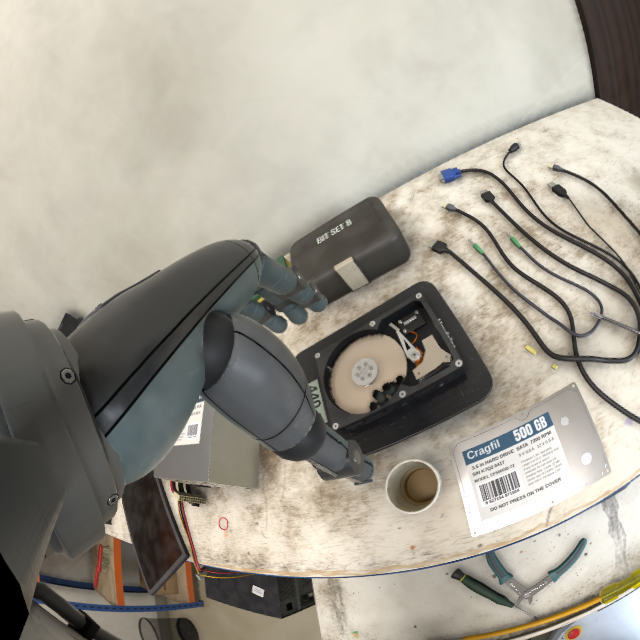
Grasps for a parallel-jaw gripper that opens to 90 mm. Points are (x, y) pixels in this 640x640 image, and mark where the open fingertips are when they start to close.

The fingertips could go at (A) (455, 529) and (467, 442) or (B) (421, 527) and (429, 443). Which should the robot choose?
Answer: B

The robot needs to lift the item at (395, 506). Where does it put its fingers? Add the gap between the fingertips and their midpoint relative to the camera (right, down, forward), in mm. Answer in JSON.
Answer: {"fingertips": [[418, 449], [422, 521]], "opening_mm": 71, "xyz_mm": [93, 152, 221]}

